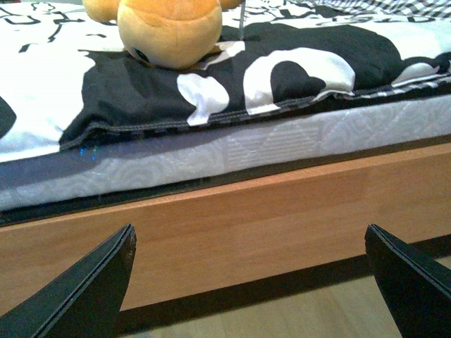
how far ahead of the gripper tips is the plush toy at (168, 33) along its axis
Roughly is fine. -> 191 mm
Gripper needs to go left or right to reach the plush toy at (168, 33)? -> Left
